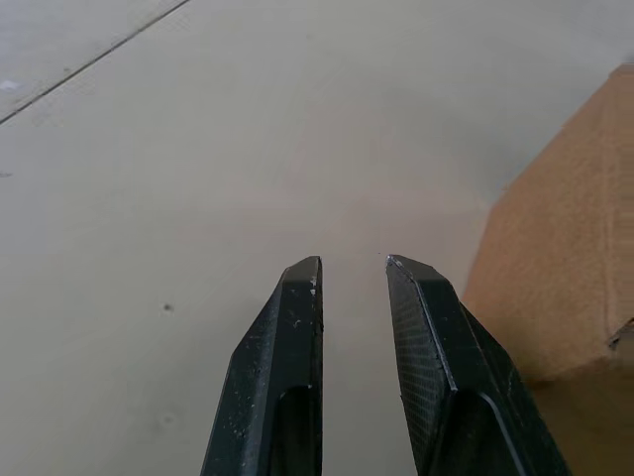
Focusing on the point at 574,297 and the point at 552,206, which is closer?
the point at 574,297

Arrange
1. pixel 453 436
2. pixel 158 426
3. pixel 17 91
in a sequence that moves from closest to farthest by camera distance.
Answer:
pixel 453 436 → pixel 158 426 → pixel 17 91

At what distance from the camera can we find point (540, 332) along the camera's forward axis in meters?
0.08

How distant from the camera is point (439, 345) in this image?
0.205ft

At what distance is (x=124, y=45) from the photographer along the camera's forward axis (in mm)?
164

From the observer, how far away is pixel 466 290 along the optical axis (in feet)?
0.43

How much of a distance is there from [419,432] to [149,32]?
187 millimetres

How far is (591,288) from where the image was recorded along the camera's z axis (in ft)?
0.23

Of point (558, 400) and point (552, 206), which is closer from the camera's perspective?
point (558, 400)

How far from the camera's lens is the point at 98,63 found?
0.15m

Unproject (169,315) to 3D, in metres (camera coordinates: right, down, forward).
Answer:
(-0.040, 0.021, 0.104)

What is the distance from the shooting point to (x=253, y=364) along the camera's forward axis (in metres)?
0.07

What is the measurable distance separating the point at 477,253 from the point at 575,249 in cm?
5.9

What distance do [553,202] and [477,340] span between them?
2.44 inches

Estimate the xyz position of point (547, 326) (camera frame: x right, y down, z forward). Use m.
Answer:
(0.047, 0.018, 0.079)

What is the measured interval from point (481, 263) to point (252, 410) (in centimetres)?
10.0

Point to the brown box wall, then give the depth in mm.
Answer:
(560, 257), 87 mm

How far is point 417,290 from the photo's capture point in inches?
2.88
